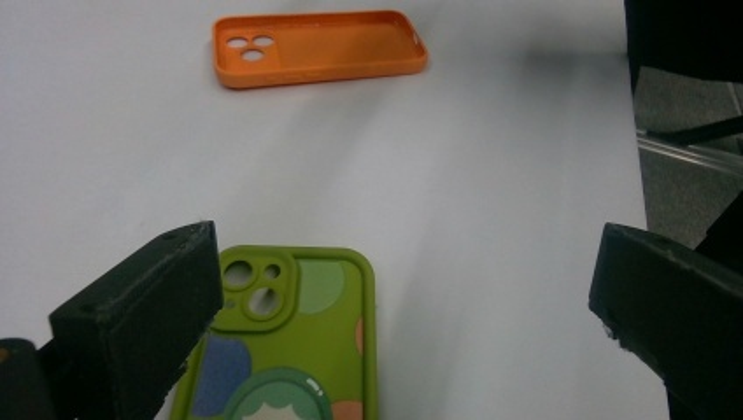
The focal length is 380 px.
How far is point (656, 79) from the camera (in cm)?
167.8
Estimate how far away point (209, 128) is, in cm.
23.6
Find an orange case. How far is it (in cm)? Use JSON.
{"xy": [274, 48], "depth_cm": 28.9}
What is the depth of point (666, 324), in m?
0.071
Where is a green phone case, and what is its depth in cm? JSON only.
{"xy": [283, 361], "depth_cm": 15.0}
